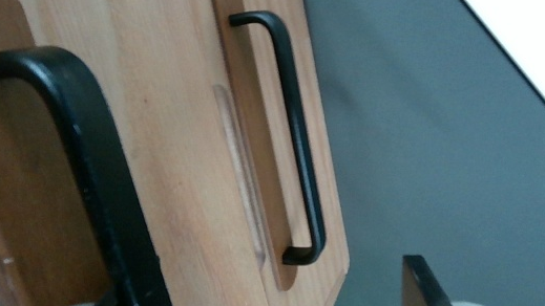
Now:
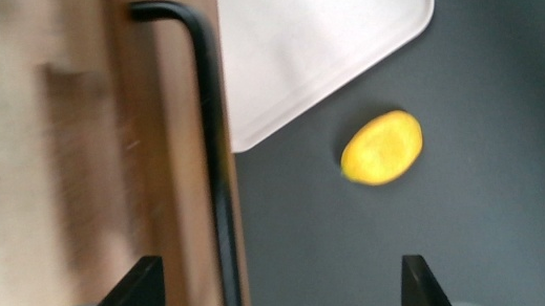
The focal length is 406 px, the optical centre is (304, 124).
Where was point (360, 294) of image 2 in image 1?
out of view
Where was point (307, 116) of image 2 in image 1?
out of view
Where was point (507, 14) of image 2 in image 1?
out of view
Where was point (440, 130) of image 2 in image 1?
out of view
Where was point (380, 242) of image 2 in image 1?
out of view
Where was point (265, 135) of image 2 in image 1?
out of view
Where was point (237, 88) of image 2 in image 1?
out of view
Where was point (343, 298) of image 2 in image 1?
out of view
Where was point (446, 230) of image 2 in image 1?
out of view
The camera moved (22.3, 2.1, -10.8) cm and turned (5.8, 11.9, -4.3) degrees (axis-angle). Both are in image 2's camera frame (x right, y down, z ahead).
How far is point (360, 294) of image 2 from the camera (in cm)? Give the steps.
Same point in image 1: out of view, so can't triangulate
Estimated depth ≈ 45.1 cm
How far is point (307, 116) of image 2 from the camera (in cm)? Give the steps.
Same point in image 1: out of view, so can't triangulate
Estimated depth ≈ 42.6 cm
